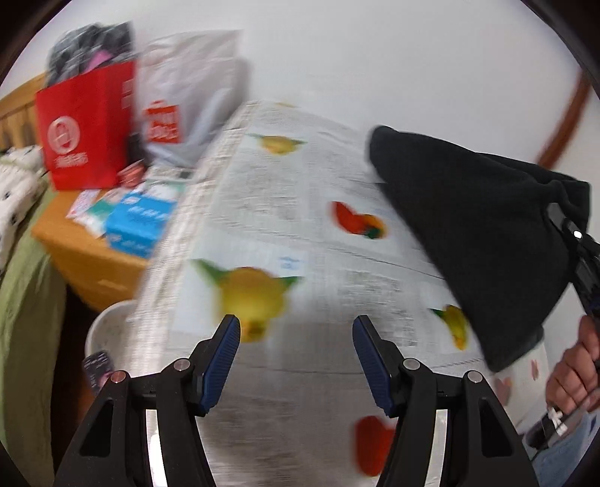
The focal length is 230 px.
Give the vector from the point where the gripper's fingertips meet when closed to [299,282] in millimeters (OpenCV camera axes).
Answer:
(3, -16, 51)

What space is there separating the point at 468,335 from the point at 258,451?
265 mm

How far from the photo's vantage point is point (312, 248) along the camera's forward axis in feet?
0.687

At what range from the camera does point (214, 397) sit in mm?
66

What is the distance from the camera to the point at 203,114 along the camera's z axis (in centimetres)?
37.3

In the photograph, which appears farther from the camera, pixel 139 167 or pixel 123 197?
pixel 139 167

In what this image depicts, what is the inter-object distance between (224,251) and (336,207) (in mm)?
146

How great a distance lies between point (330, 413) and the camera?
126 mm

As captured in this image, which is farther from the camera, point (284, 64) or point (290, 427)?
point (284, 64)

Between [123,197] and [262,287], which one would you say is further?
[123,197]

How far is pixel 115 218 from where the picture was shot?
272 mm

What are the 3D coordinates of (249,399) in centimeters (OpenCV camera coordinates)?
(-2.8, 8.3, 11.7)

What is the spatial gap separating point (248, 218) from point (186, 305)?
9.7cm

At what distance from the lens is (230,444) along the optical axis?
9.6cm

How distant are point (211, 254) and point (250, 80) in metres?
0.476

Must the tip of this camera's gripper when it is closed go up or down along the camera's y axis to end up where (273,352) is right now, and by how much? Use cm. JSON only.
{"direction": "down", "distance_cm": 2.6}

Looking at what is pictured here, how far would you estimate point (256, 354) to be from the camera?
0.136 m

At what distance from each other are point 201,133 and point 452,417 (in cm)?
53.0

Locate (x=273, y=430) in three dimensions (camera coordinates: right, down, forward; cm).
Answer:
(-1.4, 10.2, 10.9)

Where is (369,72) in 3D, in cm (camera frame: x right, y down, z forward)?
(16.9, -43.3, 38.1)

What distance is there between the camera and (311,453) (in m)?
0.105

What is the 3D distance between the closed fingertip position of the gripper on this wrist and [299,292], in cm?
4.7

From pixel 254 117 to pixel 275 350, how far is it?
382mm

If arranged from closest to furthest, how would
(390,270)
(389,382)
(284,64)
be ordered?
1. (389,382)
2. (390,270)
3. (284,64)

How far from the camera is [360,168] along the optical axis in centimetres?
35.9

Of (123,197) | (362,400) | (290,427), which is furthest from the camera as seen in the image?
(123,197)

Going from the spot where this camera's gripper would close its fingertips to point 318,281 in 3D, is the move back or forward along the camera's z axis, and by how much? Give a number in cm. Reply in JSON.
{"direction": "forward", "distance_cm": 5.9}
